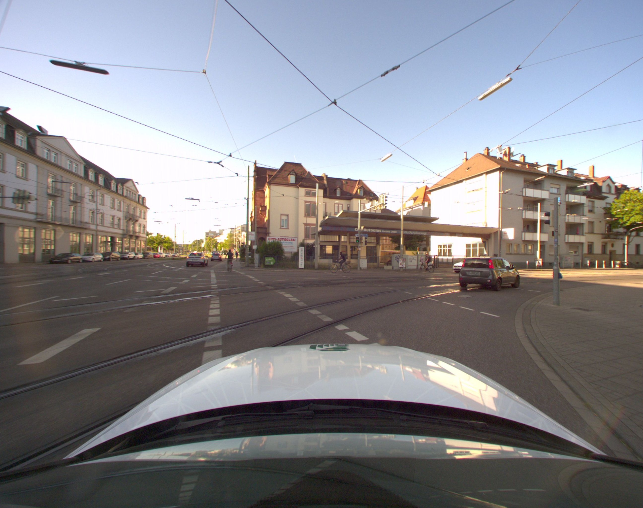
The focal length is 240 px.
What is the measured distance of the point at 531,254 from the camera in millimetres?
31948

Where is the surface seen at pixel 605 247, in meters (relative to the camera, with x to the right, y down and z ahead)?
(43.83, -0.77, 37.66)

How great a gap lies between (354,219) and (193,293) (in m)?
17.0

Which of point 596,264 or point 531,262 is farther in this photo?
point 596,264

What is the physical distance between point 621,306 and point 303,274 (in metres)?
14.6

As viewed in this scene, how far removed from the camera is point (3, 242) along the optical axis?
27.2m

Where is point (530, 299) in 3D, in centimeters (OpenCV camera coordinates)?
(731, 164, 858)

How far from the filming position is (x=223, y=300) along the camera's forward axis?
7.48 metres

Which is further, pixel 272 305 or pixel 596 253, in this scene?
pixel 596 253

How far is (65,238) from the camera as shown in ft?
120

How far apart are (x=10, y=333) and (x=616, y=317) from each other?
1323 centimetres

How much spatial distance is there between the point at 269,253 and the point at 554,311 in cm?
2132

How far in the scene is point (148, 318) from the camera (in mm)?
5280

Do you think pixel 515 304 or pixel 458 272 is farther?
pixel 458 272

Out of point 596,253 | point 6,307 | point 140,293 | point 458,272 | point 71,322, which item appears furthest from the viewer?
point 596,253

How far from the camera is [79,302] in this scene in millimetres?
7211

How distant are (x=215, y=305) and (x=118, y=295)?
14.4 feet

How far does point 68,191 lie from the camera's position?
37155 mm

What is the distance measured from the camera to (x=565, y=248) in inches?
1344

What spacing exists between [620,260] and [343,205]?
46517mm

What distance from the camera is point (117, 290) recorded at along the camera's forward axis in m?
9.26

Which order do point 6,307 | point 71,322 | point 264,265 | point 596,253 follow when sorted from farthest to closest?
point 596,253, point 264,265, point 6,307, point 71,322

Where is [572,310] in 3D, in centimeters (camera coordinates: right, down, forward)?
(703, 164, 685)
